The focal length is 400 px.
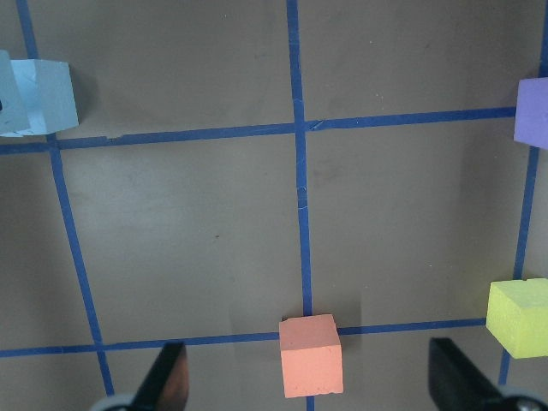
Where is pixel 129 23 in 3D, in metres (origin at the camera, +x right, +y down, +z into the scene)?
(-0.132, -0.165, 0.360)

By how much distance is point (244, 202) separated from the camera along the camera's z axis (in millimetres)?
413

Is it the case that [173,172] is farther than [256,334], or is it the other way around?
[256,334]

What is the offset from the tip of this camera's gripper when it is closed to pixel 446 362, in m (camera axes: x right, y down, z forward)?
(0.044, -0.007, -0.031)

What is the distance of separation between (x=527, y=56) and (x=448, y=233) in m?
0.19

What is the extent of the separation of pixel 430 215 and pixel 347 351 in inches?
7.35

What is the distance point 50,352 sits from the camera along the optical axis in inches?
18.32

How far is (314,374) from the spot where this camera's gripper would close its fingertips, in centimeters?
27.1

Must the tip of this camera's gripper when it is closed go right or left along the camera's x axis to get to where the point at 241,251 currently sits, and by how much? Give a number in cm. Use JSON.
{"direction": "left", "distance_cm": 4.9}

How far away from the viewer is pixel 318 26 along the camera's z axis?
1.191 ft

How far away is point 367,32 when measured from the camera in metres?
0.36

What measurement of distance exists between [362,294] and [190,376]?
0.23m

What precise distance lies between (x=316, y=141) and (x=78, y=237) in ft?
0.88

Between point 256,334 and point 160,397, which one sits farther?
point 256,334

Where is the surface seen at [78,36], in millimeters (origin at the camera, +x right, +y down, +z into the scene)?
(-181, -155, 363)

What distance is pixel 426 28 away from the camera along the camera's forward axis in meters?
0.36

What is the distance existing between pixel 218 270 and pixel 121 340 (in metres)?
0.15

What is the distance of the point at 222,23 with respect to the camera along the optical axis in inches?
14.22

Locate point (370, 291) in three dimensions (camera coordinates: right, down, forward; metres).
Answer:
(0.106, 0.096, 0.446)

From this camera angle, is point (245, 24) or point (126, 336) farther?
point (126, 336)

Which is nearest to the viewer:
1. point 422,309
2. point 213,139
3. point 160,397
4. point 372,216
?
point 160,397

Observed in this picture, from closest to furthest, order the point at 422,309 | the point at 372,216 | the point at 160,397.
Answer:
the point at 160,397, the point at 372,216, the point at 422,309

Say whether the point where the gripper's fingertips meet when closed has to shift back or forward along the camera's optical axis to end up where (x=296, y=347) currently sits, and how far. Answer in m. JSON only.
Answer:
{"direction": "forward", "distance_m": 0.240}

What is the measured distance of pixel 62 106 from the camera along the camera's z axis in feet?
1.17

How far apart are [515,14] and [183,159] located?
33.9 centimetres

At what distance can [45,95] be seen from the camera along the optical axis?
1.082ft

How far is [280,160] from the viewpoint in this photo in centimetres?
40.0
